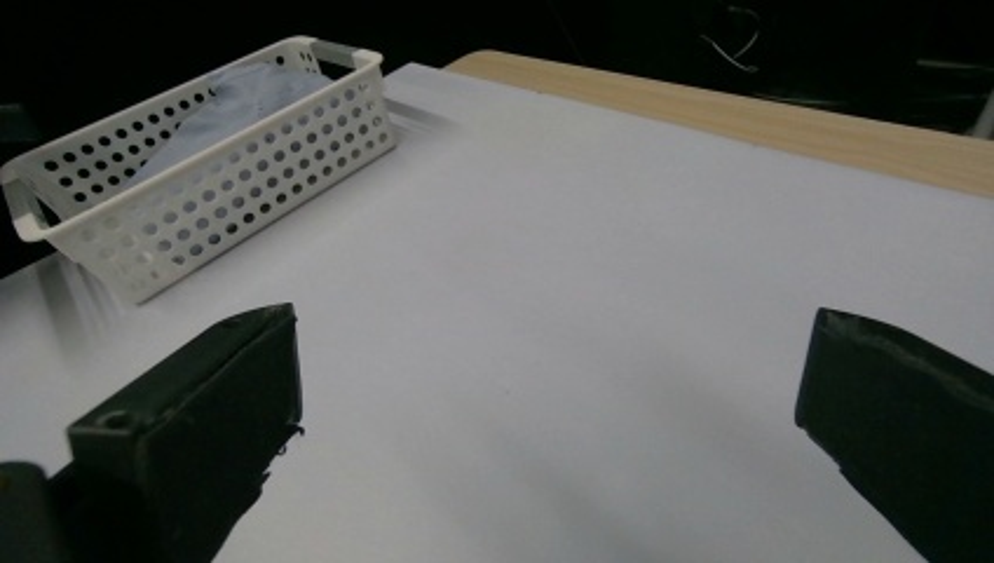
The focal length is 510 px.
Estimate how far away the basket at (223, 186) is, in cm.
33.6
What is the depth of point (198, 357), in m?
0.06
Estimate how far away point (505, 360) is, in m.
0.26
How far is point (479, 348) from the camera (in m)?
0.27
